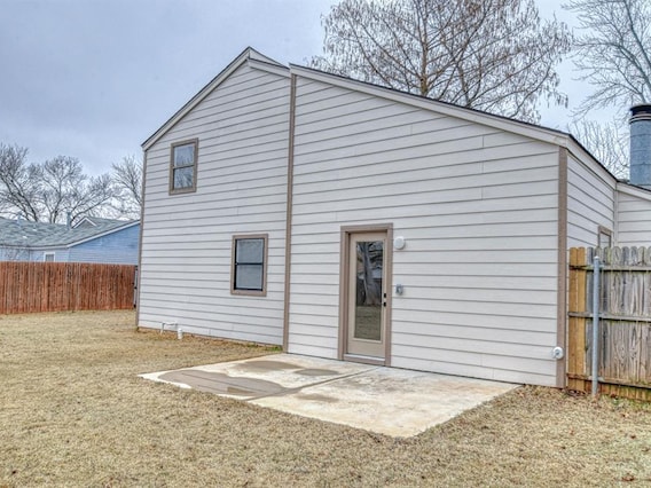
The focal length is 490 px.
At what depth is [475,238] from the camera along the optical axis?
636 cm

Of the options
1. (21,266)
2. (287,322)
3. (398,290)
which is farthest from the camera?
(21,266)

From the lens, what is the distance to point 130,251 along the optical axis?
80.6 ft

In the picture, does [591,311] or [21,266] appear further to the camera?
[21,266]

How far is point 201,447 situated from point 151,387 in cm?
216

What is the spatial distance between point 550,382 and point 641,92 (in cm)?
1335

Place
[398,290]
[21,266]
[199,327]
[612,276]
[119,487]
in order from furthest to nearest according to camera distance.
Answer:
[21,266]
[199,327]
[398,290]
[612,276]
[119,487]

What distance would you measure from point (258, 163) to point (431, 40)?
24.2 feet

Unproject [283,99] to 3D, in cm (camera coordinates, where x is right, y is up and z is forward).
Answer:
(-78, 270, 912)

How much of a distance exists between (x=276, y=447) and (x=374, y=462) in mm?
778

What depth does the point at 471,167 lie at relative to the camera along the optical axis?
6.44 metres

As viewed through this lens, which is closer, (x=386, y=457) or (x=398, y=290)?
(x=386, y=457)

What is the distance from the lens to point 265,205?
9.18 metres

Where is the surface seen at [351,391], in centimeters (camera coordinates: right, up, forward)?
(30, -169, 559)

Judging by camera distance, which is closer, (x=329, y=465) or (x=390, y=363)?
(x=329, y=465)

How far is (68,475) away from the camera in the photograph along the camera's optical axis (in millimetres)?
3251

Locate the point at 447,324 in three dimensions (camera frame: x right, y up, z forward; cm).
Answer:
(164, -109, 652)

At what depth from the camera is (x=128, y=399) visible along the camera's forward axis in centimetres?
515

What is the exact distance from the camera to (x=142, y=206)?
11.9 m

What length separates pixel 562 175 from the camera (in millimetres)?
5742

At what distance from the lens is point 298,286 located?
8.16 m

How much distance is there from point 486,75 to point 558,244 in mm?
9511

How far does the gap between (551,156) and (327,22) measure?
10.7 meters
